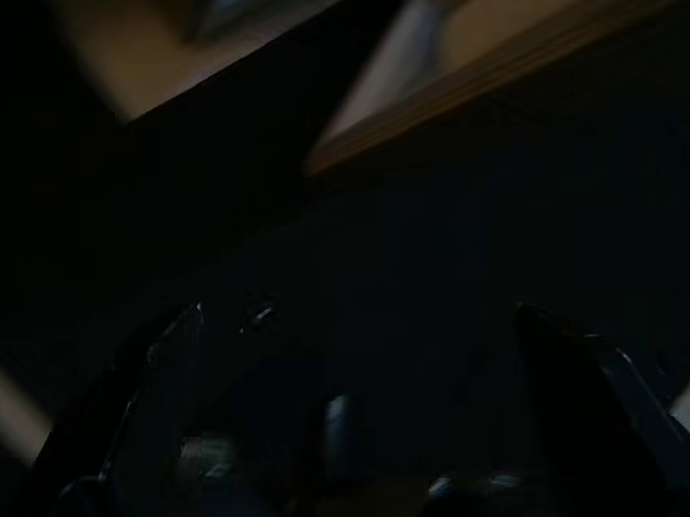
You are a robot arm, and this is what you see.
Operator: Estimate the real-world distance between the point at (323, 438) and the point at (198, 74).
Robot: about 45.3 cm
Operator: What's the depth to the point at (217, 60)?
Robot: about 58.4 cm
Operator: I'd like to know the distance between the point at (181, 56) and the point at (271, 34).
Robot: about 12.4 cm
